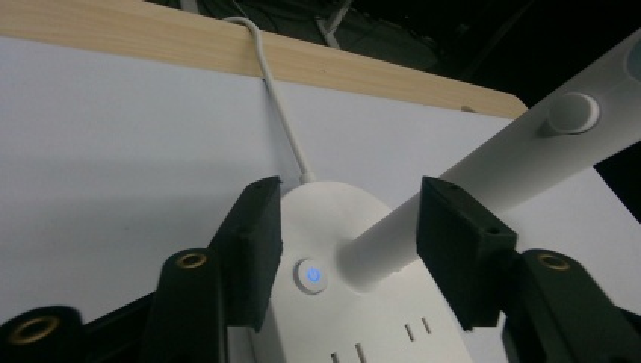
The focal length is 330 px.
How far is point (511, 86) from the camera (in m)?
1.27
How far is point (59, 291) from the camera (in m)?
0.13
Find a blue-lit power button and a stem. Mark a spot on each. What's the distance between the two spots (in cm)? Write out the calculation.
Blue-lit power button: pixel (309, 276), depth ≈ 14.3 cm
Stem: pixel (386, 245), depth ≈ 13.3 cm
Offset in the image plane ≈ 3.5 cm
Depth offset = 14.3 − 13.3 = 1.0 cm
Straight-line distance = √(offset in the image plane² + depth offset²) = √(3.5² + 1.0²) = 3.6 cm
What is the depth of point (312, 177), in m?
0.19
